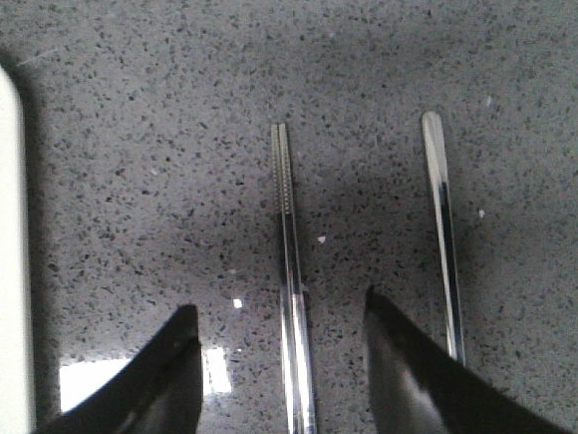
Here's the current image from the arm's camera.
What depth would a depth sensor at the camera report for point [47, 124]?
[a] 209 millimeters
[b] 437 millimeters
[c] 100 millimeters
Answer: [a]
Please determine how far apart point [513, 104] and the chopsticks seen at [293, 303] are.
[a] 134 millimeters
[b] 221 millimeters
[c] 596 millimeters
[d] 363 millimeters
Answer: [a]
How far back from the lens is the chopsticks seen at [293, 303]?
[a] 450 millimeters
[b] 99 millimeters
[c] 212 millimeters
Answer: [c]
